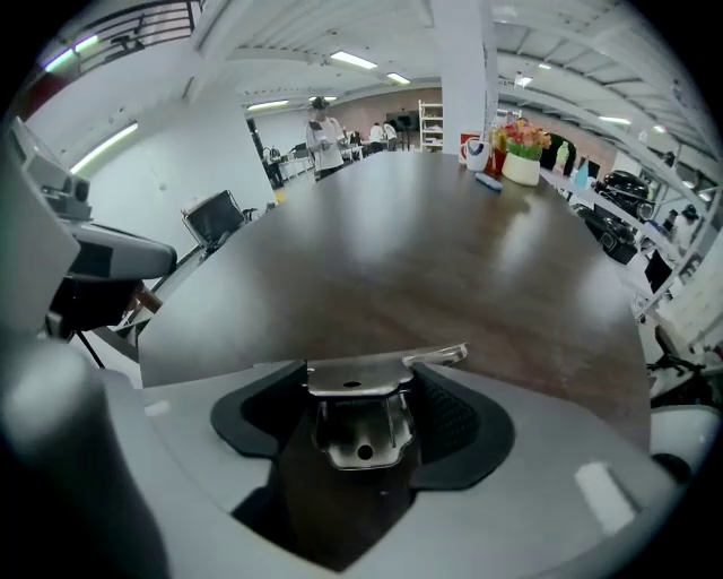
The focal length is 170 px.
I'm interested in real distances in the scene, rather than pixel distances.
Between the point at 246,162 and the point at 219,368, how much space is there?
375.5 centimetres

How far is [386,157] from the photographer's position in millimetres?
648

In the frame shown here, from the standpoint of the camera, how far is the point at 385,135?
3.752m

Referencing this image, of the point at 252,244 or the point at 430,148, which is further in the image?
the point at 430,148

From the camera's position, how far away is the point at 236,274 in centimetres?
24.7

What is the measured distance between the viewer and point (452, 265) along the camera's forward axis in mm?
188

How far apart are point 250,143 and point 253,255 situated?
368.3 centimetres

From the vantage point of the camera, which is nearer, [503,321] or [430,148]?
[503,321]

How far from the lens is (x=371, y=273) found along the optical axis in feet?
0.657

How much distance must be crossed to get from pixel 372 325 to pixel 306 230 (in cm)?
22.8

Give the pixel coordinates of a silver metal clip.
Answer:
(359, 422)

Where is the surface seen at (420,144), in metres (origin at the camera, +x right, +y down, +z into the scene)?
(1.591, -3.895, 3.744)

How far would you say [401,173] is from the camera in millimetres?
451

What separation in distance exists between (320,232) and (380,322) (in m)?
0.201

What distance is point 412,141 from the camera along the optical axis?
3.874 meters

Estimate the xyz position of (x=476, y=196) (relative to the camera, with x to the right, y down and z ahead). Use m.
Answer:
(0.243, -0.193, 0.302)

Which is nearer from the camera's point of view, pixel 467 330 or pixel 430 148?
pixel 467 330

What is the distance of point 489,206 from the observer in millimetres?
268
